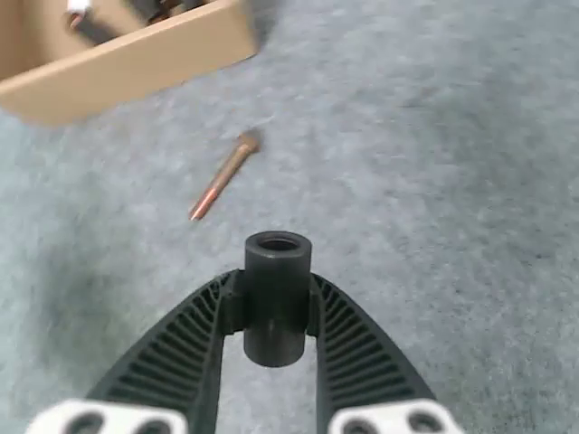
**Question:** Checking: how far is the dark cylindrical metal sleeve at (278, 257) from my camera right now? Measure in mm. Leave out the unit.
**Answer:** 114

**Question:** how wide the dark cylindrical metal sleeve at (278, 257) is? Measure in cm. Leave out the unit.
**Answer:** 1.9

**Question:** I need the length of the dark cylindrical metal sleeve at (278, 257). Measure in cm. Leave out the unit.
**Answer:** 4.2

